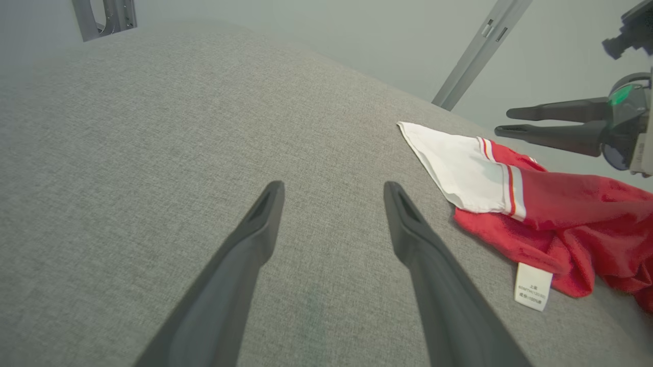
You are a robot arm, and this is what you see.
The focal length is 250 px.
Which of the spot at pixel (352,323) and the spot at pixel (226,162) is the camera farther from?
the spot at pixel (226,162)
Estimate the true distance between the spot at pixel (226,162) and the spot at pixel (348,113). Report lengths in cm.
approx. 15.4 centimetres
What's the length of the vector from the spot at pixel (352,323) to the spot at pixel (268,234) (cm)?
approx. 9.9 centimetres
What depth would a depth sensor at the camera report for the spot at pixel (271,333) (cm)?
approx. 13.3 centimetres
Where along the depth axis is the spot at pixel (348,113), counting from the camera (cm)?
approx. 28.7 centimetres
What's the depth to the spot at pixel (277,333) (cm)?
approx. 13.4 centimetres
How far apart are the spot at pixel (335,350) and the spot at pixel (277,333) in real space, point to point (cm)?
approx. 3.4 centimetres
The spot at pixel (335,350) vs the spot at pixel (268,234), which is nearer the lens?
the spot at pixel (268,234)
